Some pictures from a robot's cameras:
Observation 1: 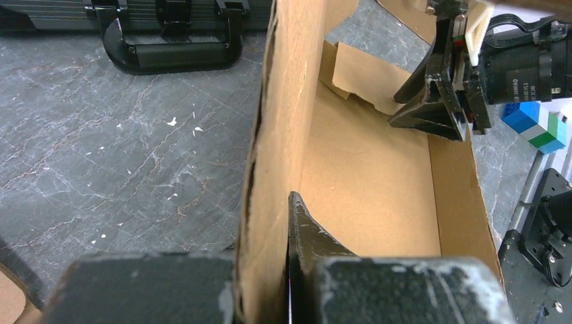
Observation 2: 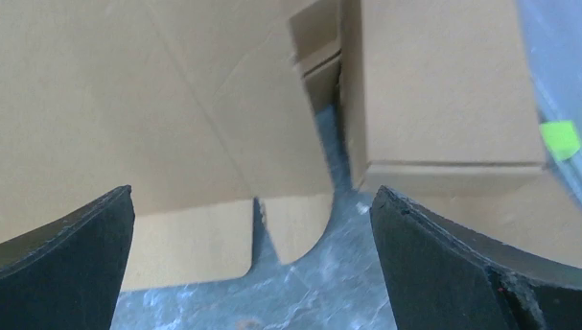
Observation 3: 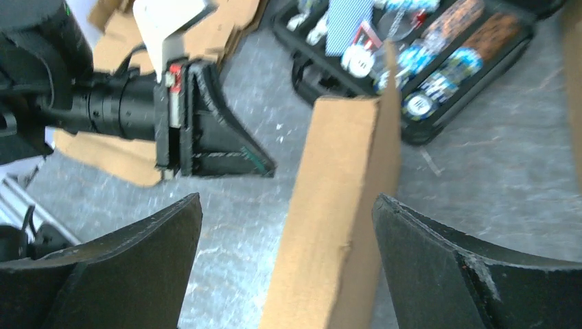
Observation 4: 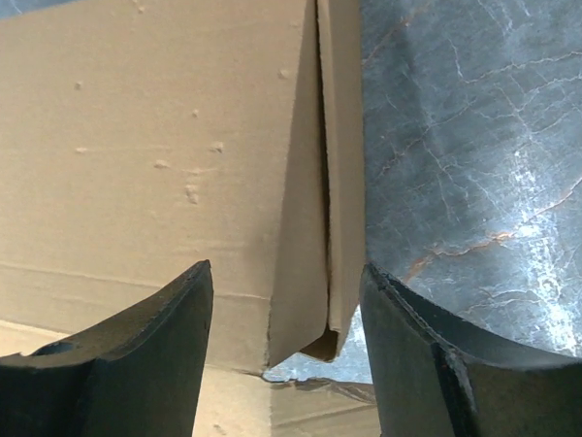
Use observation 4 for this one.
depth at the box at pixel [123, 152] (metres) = 0.199
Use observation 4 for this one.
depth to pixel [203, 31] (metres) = 0.192
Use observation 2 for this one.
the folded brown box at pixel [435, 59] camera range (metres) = 0.247
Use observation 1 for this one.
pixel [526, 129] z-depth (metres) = 0.490
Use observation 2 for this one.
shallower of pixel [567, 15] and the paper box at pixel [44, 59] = paper box at pixel [44, 59]
